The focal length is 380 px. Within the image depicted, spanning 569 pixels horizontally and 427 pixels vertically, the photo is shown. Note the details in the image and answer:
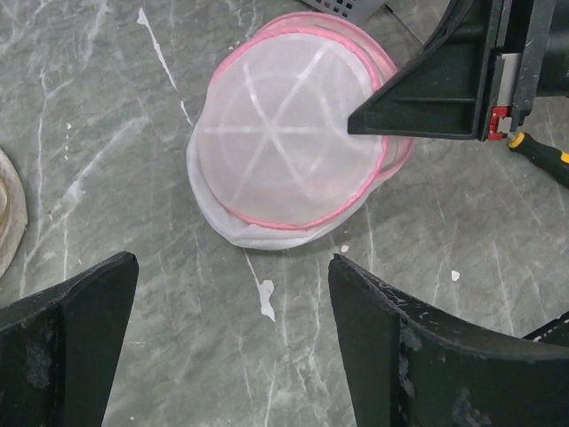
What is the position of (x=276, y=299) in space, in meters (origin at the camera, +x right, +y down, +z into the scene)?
(-0.007, 0.070, 0.315)

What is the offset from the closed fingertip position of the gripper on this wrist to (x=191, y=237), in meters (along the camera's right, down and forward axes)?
(-0.057, 0.001, 0.165)

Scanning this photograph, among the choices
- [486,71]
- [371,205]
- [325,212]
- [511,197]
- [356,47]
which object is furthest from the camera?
[511,197]

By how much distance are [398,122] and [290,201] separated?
95 mm

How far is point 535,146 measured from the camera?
41.2cm

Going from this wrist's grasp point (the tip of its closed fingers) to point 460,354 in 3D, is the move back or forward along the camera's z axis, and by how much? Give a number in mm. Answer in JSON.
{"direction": "back", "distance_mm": 87}

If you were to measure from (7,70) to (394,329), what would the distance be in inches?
15.20

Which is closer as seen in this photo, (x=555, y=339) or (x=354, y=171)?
(x=354, y=171)

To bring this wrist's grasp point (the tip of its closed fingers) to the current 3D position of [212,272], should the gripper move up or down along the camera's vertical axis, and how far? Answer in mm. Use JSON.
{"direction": "down", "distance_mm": 30}

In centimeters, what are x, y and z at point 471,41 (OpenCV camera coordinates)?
(11.0, -10.2, 23.8)

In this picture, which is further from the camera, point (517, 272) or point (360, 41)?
point (517, 272)

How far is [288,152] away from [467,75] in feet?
0.407

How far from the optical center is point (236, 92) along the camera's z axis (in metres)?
0.288

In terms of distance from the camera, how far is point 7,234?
252 millimetres

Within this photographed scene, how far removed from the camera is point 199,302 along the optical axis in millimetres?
299

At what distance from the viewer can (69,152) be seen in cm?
30.8

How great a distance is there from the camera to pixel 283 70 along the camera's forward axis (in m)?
0.280

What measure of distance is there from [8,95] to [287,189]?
0.256 metres

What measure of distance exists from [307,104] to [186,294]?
0.172m

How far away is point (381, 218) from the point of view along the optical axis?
363 mm

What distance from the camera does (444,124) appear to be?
0.262 m

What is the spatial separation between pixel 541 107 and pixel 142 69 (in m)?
0.434

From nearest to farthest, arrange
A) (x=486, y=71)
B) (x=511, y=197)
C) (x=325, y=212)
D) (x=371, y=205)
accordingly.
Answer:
1. (x=486, y=71)
2. (x=325, y=212)
3. (x=371, y=205)
4. (x=511, y=197)

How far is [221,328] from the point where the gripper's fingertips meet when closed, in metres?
0.168

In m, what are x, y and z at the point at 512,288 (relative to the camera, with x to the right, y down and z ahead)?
(0.210, 0.070, 0.374)

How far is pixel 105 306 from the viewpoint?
0.365 feet

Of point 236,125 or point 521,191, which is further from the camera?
point 521,191
